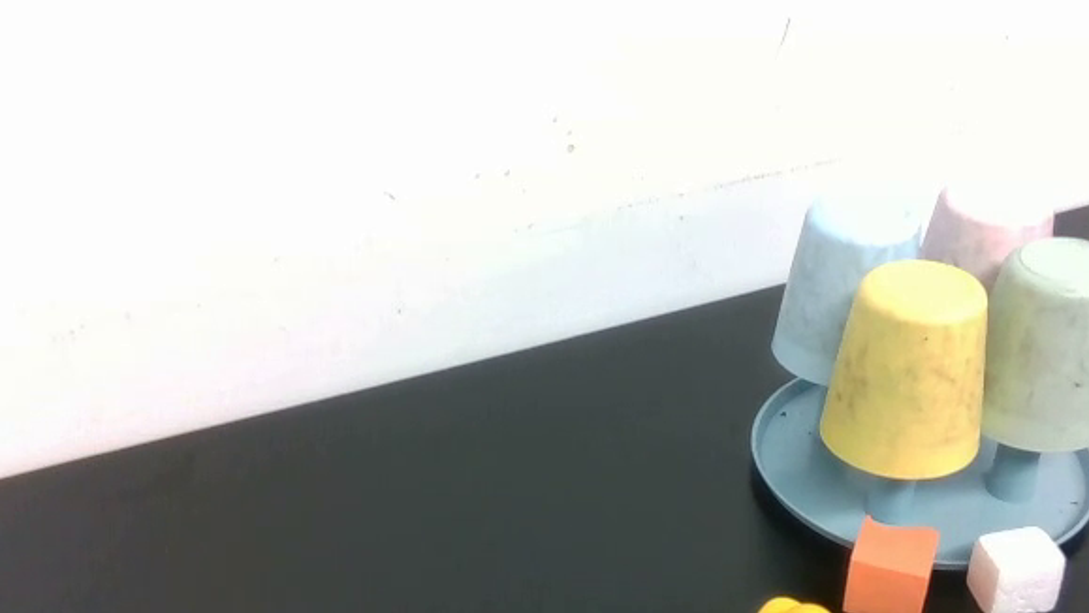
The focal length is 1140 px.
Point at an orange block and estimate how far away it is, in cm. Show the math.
Position in the image: (892, 563)
Opposite edges: (850, 561), (929, 580)
Size in pixels = √((929 − 850)² + (580 − 561)²) = 81 px
True size ≈ 3.7 cm
Distance from the camera = focal length × true size / size in pixels = 1140 × 3.7 / 81 = 52.1 cm
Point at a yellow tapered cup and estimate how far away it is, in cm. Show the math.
Position in the image: (899, 418)
Opposite edges: (896, 479), (913, 259)
Size in pixels = √((913 − 896)² + (479 − 259)²) = 221 px
True size ≈ 11.0 cm
Distance from the camera = focal length × true size / size in pixels = 1140 × 11.0 / 221 = 56.7 cm
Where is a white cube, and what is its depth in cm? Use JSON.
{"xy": [1018, 565], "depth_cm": 55.8}
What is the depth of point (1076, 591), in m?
0.59
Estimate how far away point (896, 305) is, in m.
0.55
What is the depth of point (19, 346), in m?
0.58
